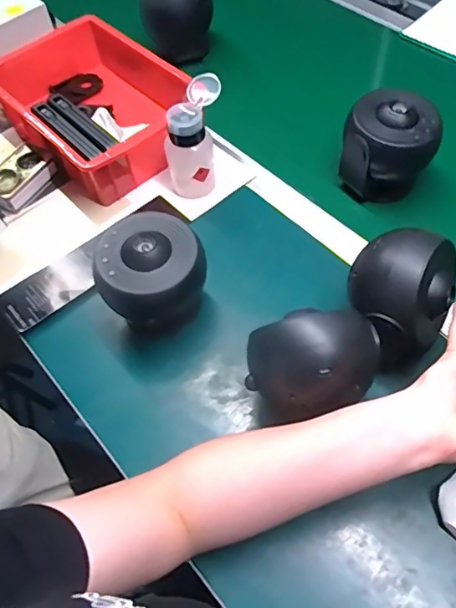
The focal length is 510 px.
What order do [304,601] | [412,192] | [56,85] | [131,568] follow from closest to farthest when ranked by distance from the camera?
[131,568]
[304,601]
[56,85]
[412,192]

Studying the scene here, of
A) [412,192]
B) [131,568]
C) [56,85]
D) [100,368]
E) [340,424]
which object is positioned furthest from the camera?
[412,192]

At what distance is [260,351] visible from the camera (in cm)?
45.0

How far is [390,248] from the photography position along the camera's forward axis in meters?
0.465

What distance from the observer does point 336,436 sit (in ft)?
1.252

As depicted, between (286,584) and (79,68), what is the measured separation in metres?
0.769

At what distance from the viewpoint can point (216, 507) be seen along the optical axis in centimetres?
38.4

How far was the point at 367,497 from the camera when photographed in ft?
1.562

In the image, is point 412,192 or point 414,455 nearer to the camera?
point 414,455

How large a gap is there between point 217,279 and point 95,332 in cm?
15.6

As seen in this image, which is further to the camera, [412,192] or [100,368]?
[412,192]

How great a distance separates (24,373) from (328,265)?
0.852 metres

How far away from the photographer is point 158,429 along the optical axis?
514 millimetres

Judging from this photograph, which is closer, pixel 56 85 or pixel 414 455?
pixel 414 455

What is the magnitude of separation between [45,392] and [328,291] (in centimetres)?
87.2

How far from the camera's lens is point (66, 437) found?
46.90 inches

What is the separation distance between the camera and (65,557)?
29.2 centimetres

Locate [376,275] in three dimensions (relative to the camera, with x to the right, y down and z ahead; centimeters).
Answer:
(13.9, -2.7, 47.0)

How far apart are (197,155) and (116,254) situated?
0.206 metres

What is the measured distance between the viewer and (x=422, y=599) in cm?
42.8

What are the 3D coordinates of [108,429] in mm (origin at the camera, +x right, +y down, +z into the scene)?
(-120, 126, 513)

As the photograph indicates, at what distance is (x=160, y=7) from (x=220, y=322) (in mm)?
506

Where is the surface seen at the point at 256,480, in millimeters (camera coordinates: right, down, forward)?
(21, 132, 383)
